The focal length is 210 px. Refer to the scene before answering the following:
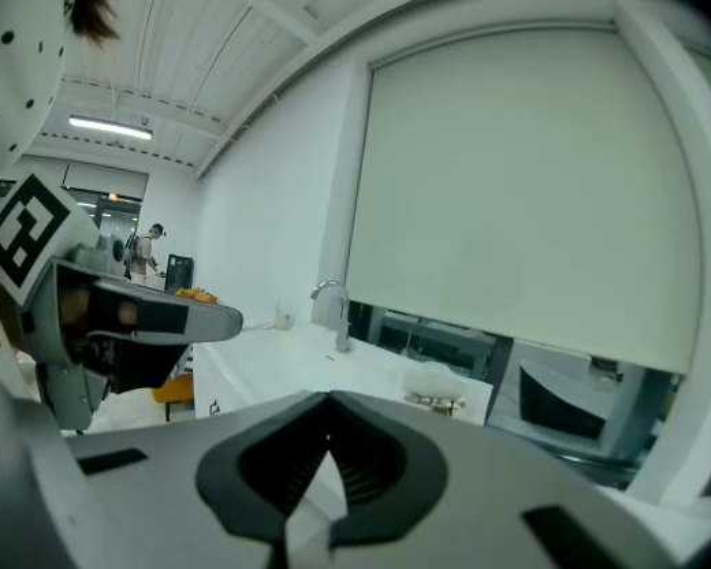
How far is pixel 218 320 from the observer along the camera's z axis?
11.9 centimetres

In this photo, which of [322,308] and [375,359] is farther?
[322,308]

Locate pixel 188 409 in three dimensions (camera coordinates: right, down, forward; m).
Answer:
(-1.048, 0.816, 0.947)

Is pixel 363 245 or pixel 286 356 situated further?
pixel 363 245

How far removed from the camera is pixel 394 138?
98.4cm

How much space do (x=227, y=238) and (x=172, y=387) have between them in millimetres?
1530

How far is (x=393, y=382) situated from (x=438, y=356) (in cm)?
92.0

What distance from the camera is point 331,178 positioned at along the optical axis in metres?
1.004

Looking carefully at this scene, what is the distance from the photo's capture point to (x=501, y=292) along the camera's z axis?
2.316 ft

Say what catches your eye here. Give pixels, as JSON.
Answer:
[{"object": "sink vanity", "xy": [268, 369]}]

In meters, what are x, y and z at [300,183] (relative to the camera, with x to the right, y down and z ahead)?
(-0.331, -0.623, 1.167)

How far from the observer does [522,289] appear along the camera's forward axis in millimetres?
660

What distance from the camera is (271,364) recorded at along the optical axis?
668 mm

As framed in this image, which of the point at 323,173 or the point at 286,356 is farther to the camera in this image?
the point at 323,173

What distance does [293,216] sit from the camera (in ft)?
3.882

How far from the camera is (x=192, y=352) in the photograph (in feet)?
3.254

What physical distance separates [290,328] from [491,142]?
125.7cm

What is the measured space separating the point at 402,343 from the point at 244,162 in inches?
94.08
